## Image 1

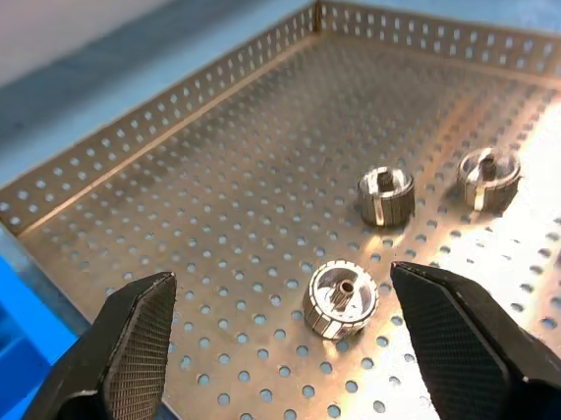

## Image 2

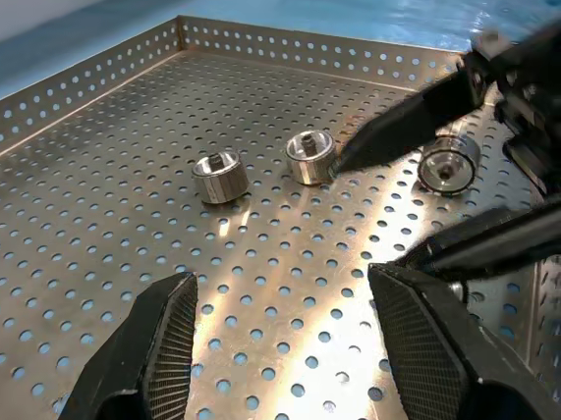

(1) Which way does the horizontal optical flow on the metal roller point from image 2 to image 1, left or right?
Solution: Right.
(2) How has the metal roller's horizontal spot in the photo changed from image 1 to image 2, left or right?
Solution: Left.
